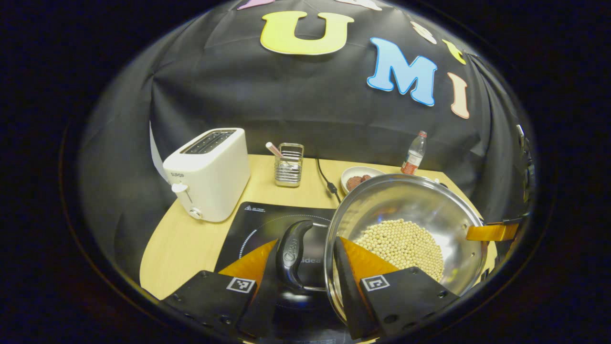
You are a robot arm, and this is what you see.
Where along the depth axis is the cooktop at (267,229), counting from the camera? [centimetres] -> 25.8 centimetres
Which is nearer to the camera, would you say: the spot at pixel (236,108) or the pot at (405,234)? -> the pot at (405,234)
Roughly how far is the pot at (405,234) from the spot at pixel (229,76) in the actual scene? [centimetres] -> 70.2 centimetres
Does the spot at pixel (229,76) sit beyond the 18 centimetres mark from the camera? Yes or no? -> yes
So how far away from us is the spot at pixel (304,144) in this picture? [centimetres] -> 59.3 centimetres
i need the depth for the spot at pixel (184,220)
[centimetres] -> 28.3 centimetres
